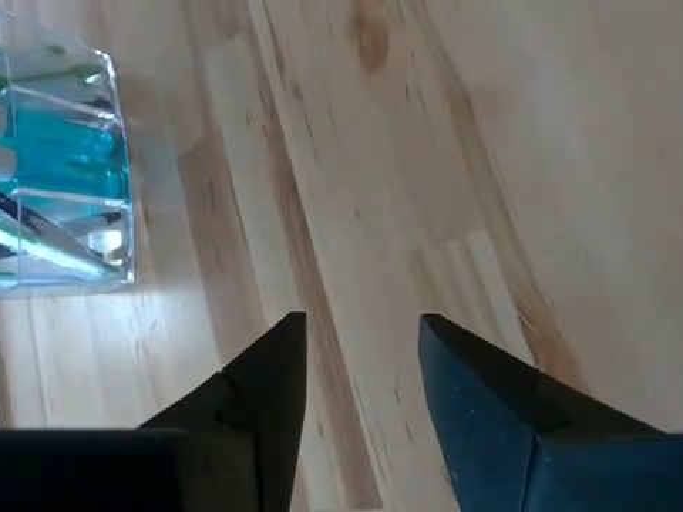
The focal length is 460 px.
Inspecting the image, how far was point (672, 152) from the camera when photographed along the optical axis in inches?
6.82

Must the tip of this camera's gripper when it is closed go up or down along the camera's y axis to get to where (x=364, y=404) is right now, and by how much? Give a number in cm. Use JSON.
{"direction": "down", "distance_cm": 5.5}

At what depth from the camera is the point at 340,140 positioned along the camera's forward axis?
24.3 cm

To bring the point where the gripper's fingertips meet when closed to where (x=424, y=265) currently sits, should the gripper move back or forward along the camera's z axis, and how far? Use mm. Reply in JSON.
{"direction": "forward", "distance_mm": 109}

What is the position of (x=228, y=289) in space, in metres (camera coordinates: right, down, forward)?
(-0.070, 0.021, 0.280)

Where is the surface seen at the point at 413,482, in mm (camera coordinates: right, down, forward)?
(34, 107, 217)

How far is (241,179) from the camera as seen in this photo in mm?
277

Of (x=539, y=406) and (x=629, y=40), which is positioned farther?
(x=629, y=40)

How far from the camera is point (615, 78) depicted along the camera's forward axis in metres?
0.183

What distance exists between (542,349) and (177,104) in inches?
10.49

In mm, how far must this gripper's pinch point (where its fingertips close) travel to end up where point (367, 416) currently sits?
135

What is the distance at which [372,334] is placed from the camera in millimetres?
231

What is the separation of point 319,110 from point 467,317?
133 mm

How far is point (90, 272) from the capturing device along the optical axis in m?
0.311

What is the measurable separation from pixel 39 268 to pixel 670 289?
0.333 metres

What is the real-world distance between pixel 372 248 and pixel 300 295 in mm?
50

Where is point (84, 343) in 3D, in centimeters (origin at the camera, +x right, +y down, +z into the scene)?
(-20.5, 7.0, 35.5)

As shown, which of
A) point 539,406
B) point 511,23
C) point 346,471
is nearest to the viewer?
point 539,406

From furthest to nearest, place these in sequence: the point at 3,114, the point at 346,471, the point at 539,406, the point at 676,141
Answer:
the point at 3,114
the point at 346,471
the point at 676,141
the point at 539,406

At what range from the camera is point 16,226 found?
266mm

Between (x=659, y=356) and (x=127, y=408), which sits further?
(x=127, y=408)

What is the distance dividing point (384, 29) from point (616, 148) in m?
0.122

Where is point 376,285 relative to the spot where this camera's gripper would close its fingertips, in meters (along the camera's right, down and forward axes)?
(0.013, -0.006, 0.121)

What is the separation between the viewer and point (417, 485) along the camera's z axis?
0.709ft

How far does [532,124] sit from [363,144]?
79mm

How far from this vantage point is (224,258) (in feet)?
0.926

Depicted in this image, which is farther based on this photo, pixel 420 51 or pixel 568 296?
pixel 420 51
